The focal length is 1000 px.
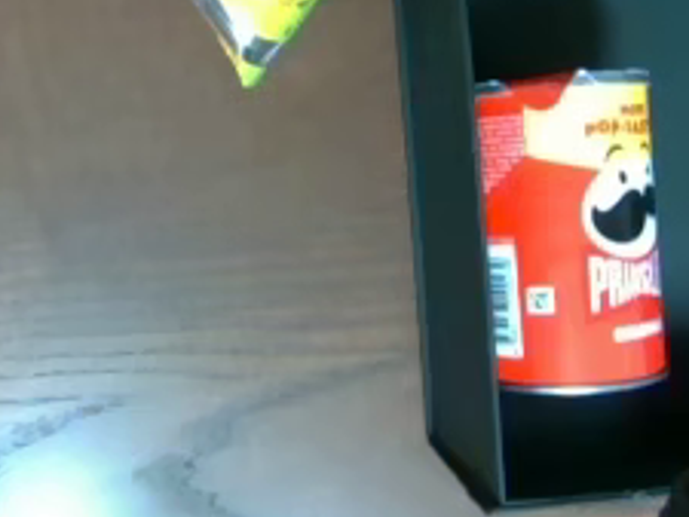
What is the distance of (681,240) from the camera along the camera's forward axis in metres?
0.406

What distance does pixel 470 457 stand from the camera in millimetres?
343

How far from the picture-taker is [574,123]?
327mm

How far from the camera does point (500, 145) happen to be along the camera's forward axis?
13.06 inches

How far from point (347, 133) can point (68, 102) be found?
10.8cm

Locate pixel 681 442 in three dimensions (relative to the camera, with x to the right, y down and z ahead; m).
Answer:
(0.112, 0.062, 0.368)

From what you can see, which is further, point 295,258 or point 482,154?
point 295,258

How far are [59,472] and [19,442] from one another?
0.019 m

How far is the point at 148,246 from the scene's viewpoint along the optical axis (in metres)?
0.379

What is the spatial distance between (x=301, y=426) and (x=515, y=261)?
112 mm

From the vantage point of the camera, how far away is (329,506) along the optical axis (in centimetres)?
39.7

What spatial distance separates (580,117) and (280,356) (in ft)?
0.471

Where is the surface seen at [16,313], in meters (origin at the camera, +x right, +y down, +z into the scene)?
(-0.127, 0.022, 0.374)

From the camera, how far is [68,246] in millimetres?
374

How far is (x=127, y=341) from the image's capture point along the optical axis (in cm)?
38.1

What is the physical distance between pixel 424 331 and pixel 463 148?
98 millimetres

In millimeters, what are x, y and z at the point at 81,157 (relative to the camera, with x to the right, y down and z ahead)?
(-101, -39, 372)

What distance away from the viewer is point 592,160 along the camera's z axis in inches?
12.96

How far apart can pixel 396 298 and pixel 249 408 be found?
7.1 cm
